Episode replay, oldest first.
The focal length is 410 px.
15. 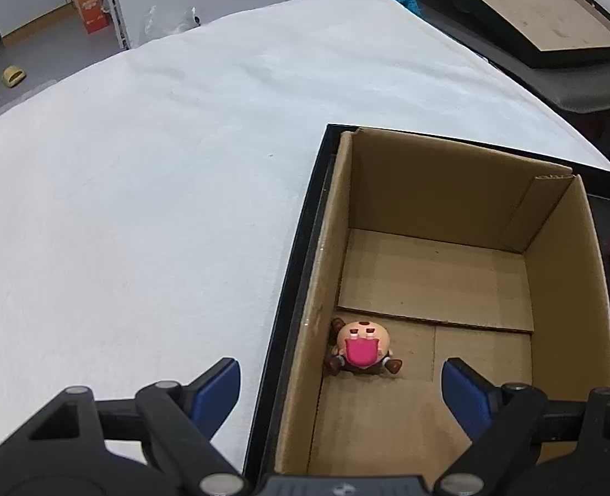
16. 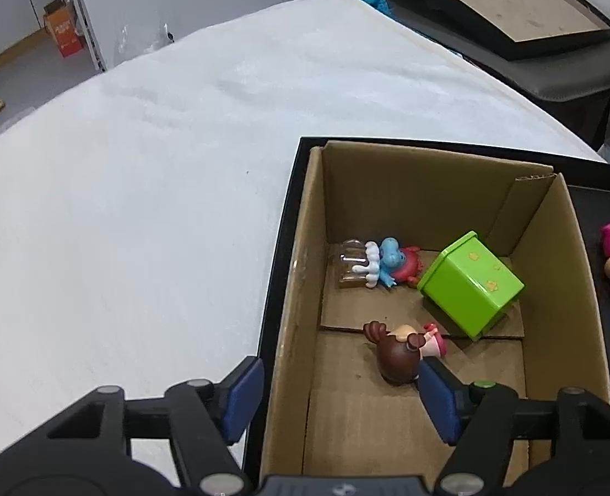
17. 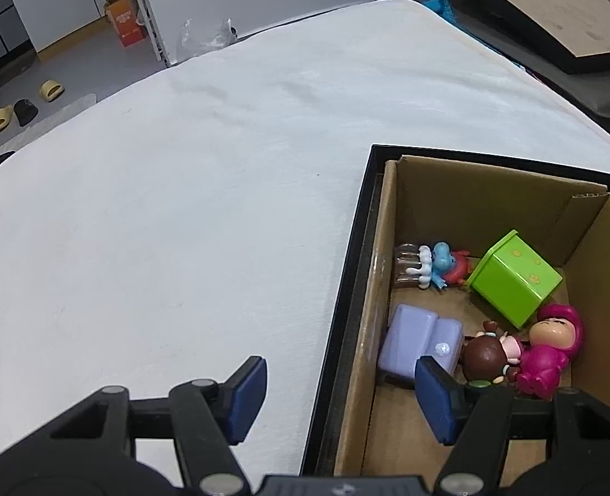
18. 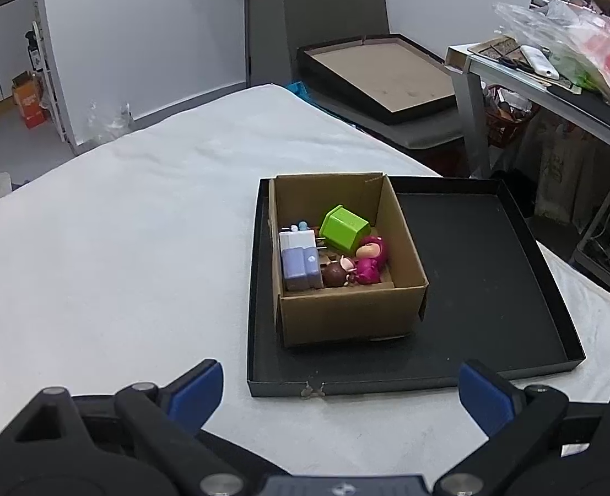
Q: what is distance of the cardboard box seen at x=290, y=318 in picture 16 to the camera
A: 16.8 cm.
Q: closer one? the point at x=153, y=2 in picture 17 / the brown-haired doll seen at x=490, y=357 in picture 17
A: The brown-haired doll seen at x=490, y=357 in picture 17.
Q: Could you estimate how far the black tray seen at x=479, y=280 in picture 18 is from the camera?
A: 50.1 cm.
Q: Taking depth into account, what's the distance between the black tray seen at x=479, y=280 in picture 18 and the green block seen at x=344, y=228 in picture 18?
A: 19.2 cm.
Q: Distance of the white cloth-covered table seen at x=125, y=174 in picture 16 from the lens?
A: 37.1 cm.
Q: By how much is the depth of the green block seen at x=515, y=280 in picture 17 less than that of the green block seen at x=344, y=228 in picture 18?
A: 27.3 cm.
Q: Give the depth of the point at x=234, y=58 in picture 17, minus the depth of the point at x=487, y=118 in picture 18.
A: -22.4 cm.
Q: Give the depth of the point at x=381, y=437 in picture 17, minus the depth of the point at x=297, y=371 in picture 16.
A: 4.3 cm.
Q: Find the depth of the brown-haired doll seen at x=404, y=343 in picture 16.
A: 21.5 cm.
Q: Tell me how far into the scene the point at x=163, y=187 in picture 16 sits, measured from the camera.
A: 35.3 cm.
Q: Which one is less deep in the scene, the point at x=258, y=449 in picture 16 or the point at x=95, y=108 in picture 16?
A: The point at x=258, y=449 in picture 16.
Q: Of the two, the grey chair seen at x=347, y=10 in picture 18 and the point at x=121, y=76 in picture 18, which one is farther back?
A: The point at x=121, y=76 in picture 18.
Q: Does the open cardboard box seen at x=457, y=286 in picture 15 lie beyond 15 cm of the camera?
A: Yes.
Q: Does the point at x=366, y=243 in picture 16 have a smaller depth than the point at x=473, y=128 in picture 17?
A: Yes.
